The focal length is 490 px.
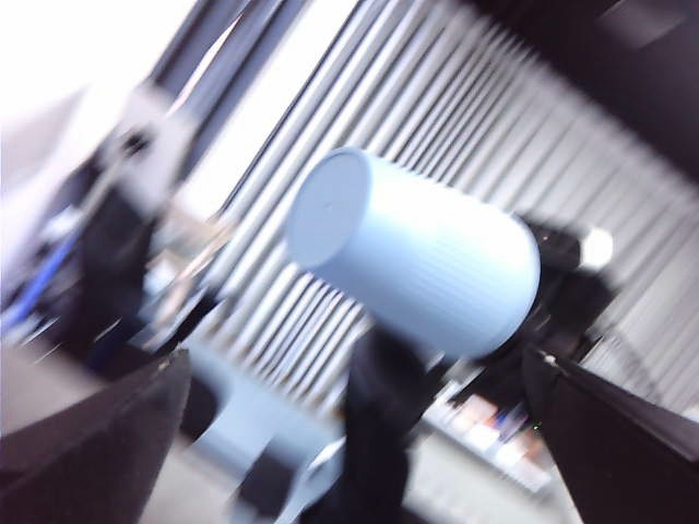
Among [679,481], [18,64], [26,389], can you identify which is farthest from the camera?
[18,64]

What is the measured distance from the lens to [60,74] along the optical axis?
3.338ft

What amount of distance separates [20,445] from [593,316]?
0.30m

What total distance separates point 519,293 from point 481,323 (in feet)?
0.07

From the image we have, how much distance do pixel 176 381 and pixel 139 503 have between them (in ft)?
0.09

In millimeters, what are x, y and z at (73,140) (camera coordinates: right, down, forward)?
(-690, -298, 1212)

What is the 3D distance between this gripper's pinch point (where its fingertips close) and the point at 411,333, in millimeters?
83

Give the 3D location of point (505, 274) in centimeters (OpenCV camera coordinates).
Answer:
(5.9, 0.5, 20.0)

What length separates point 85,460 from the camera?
8.8cm

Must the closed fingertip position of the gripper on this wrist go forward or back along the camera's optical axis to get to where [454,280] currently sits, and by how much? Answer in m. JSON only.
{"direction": "forward", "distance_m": 0.064}

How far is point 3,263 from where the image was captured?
1.27 meters

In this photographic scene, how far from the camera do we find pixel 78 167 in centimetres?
131.4

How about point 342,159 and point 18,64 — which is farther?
point 18,64

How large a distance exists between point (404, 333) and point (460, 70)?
330.5 cm

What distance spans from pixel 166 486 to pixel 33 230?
2.940 ft

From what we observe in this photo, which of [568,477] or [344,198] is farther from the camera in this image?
[344,198]

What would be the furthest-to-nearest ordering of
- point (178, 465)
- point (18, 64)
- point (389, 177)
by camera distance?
1. point (18, 64)
2. point (178, 465)
3. point (389, 177)

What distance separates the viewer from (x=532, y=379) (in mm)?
127

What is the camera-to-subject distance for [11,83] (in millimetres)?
908

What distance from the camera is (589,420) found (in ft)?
0.33

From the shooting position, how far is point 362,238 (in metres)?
0.19

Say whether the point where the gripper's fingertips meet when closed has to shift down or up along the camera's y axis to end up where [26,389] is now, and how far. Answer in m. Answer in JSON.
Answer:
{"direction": "down", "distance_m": 0.166}

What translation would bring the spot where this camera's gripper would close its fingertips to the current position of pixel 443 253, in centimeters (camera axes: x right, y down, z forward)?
(3.4, -3.0, 6.2)

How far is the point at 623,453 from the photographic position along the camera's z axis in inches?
3.62

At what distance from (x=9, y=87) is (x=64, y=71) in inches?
5.37

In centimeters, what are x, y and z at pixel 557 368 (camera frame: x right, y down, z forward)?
(4.6, 2.4, 11.4)

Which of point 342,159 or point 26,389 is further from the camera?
point 26,389
